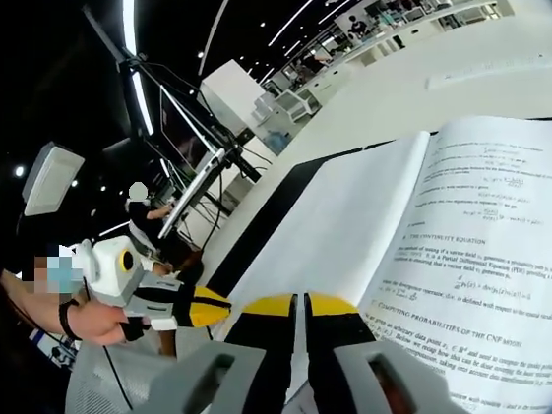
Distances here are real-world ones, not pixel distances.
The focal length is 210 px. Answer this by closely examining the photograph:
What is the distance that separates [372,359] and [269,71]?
19.561 feet

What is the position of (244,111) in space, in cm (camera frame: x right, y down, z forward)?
(-70.2, -201.2, 405.0)

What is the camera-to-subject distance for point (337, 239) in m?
0.17

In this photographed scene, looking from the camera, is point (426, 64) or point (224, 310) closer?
point (224, 310)

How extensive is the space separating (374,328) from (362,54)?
9.731 ft

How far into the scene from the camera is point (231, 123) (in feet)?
14.20

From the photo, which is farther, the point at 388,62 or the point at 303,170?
the point at 388,62

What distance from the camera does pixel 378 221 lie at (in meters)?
0.14

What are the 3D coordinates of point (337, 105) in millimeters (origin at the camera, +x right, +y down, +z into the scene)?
(176, -304, 548)

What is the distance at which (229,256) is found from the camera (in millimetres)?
353

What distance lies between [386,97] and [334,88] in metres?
2.38

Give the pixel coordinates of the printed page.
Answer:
(495, 219)

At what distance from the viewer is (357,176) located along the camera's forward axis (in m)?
0.21

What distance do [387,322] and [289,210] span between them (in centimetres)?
21.6

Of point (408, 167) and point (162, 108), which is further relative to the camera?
point (162, 108)

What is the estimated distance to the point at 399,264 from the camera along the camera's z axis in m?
0.10

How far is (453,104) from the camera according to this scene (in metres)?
0.16

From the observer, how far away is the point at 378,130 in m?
0.26
